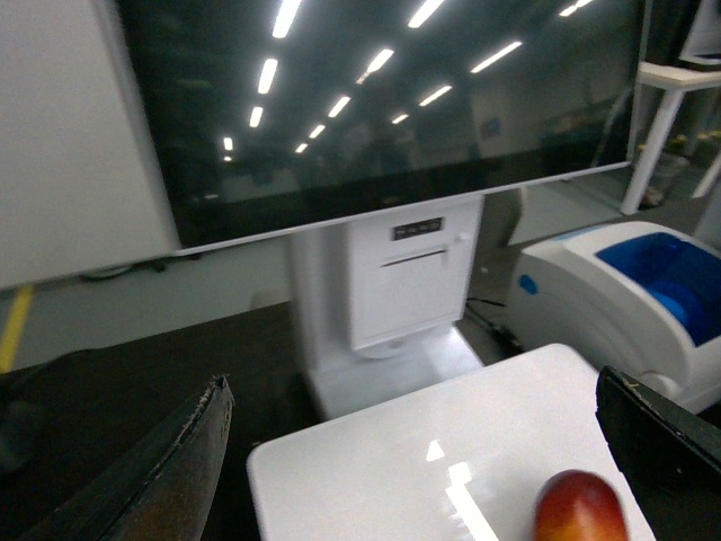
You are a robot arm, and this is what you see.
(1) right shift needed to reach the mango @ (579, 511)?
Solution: yep
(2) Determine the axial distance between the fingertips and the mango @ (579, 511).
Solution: 10.5 centimeters
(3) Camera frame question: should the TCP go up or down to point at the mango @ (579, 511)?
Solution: down
